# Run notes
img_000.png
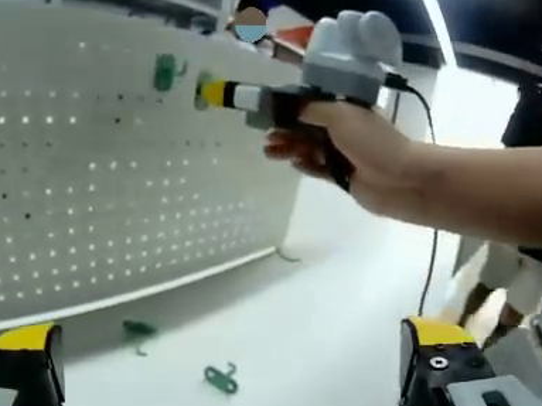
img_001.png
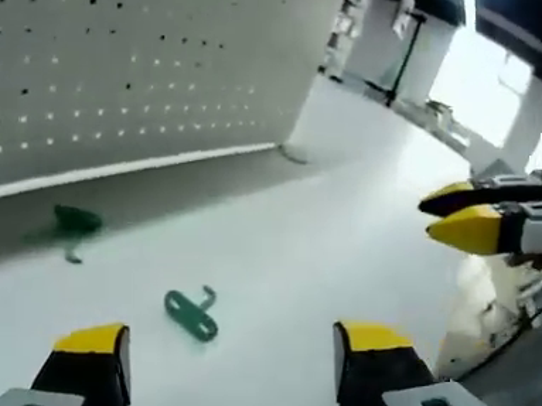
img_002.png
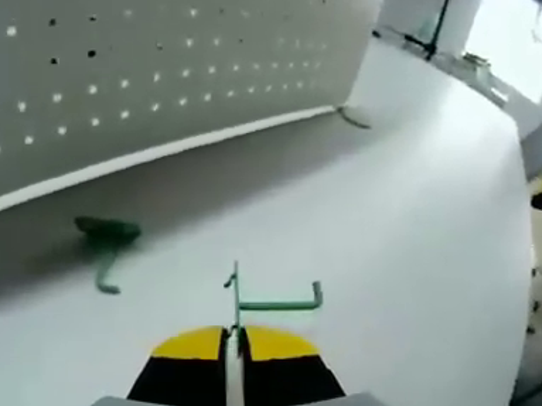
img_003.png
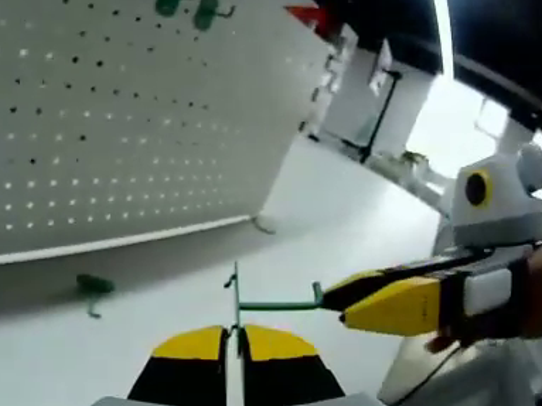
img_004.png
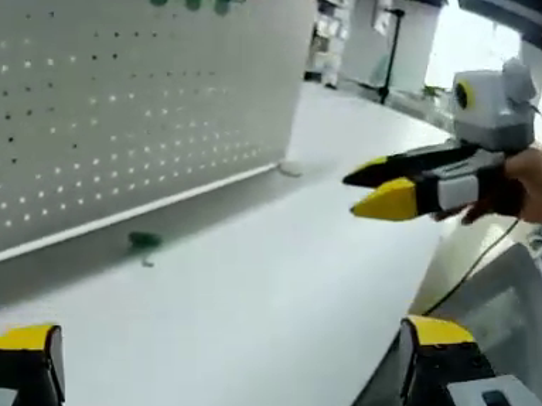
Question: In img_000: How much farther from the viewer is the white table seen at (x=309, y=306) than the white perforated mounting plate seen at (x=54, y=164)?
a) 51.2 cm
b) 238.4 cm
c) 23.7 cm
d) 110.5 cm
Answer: c)

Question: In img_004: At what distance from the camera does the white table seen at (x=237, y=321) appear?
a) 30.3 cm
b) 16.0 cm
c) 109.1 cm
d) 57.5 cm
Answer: a)

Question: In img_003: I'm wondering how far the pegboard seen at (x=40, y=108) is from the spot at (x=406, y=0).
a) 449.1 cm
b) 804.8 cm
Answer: a)

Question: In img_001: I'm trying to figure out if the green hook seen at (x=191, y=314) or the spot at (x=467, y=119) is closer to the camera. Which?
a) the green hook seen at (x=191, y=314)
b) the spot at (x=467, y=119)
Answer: a)

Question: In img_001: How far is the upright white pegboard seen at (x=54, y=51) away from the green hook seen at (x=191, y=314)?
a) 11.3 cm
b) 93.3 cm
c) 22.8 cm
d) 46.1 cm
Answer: c)

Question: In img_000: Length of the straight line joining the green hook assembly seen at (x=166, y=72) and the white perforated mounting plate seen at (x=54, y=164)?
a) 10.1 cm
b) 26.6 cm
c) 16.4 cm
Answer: c)

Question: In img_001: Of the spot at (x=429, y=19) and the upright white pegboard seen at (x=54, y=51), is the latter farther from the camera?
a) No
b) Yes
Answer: a)

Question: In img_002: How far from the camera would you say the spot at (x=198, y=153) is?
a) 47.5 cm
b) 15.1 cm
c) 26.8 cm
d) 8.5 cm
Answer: c)

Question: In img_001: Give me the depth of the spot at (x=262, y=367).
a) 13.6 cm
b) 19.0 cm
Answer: b)

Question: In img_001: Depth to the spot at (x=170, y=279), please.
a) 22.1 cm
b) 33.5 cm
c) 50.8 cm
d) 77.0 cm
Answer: a)

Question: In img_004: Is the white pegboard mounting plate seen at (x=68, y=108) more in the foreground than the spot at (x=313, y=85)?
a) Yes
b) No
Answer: a)

